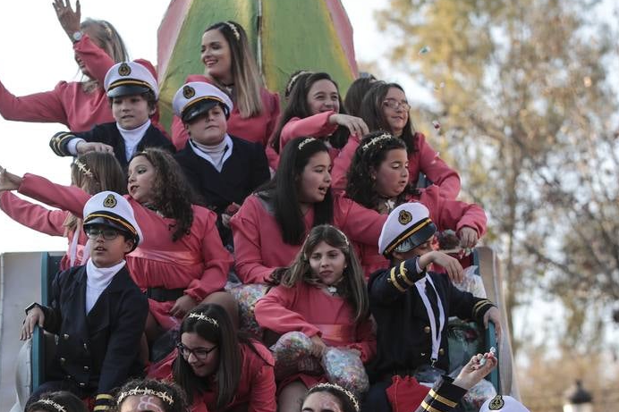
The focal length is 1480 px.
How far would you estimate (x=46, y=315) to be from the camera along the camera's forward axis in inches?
272

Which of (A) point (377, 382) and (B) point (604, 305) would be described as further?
(B) point (604, 305)

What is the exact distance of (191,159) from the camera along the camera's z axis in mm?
8199

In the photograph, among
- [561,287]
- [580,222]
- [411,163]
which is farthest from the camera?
[561,287]

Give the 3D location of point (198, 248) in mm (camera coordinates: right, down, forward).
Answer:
(-567, 218, 7490)

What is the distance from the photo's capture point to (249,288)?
23.6 feet

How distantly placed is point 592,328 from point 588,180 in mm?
12957

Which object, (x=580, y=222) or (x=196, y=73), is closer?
(x=196, y=73)

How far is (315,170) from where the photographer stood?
7.57 m

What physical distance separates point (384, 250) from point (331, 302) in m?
0.37

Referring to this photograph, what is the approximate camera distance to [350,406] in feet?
17.5

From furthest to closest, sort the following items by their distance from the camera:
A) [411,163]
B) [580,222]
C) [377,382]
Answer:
1. [580,222]
2. [411,163]
3. [377,382]

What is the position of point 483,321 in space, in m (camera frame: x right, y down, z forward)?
(0.82, 0.54, 6.97)

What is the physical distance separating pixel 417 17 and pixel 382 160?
23309 mm

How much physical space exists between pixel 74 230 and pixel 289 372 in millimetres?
1685

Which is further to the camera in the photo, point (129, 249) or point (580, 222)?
point (580, 222)

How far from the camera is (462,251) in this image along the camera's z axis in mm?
7580

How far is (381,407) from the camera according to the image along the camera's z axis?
654 cm

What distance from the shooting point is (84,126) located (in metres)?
9.12

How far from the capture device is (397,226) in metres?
6.99

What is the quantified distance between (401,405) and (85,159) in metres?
2.22

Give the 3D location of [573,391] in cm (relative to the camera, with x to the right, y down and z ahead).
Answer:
(306, 216, 1723)

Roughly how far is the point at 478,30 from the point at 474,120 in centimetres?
522
